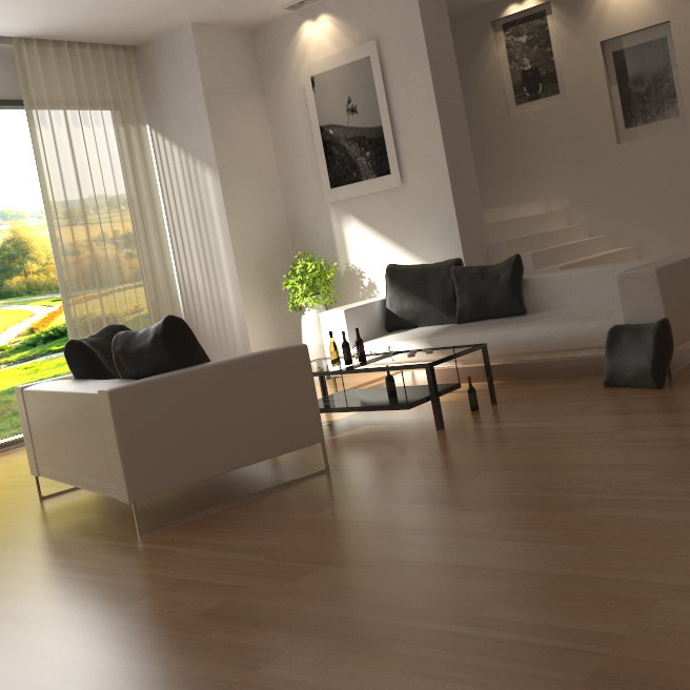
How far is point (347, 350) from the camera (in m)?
6.602
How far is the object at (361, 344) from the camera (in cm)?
666.8
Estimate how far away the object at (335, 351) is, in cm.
669.7
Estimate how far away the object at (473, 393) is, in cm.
633.2
